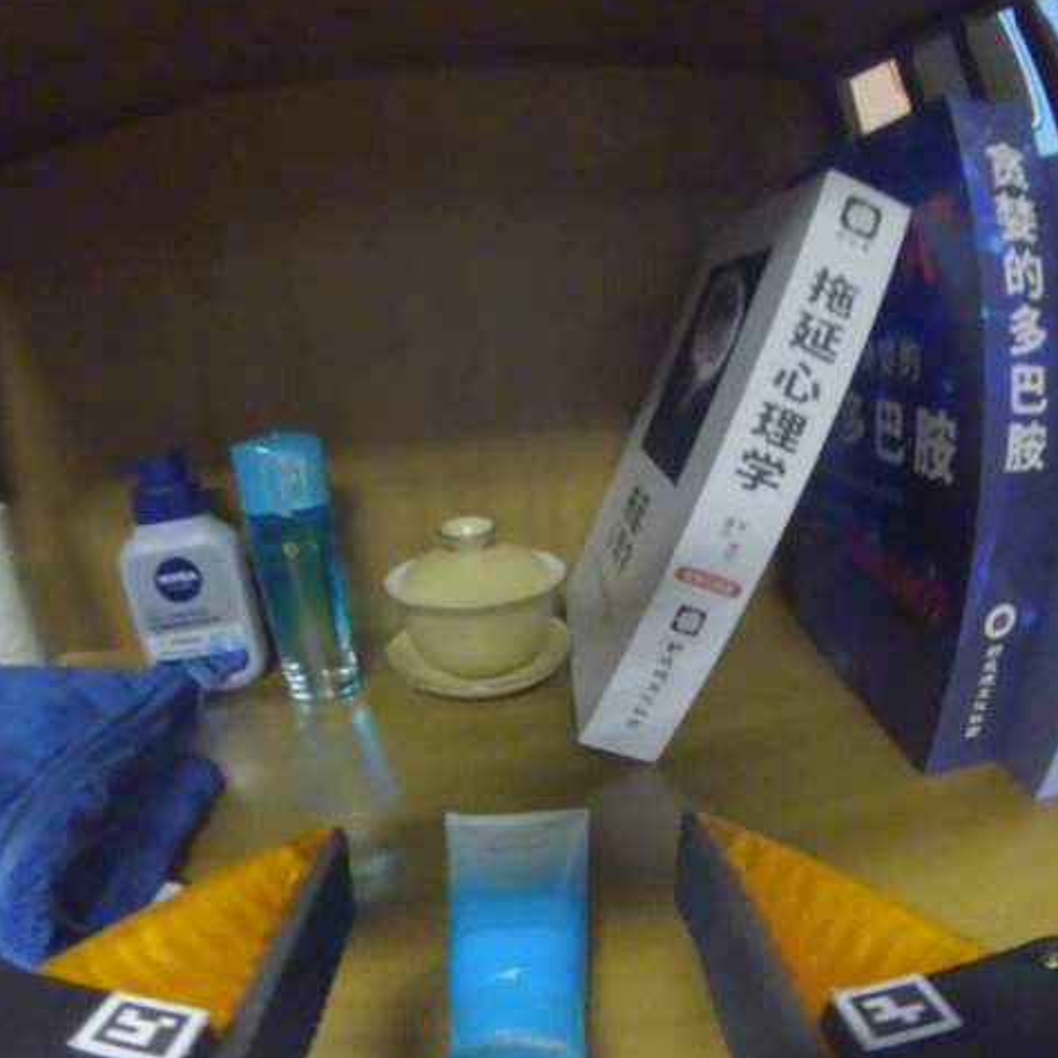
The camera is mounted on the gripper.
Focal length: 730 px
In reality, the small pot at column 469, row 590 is 7 centimetres wide.
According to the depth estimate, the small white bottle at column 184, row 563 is 32 centimetres from the camera.
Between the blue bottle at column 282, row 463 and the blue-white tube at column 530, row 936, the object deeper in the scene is the blue bottle.
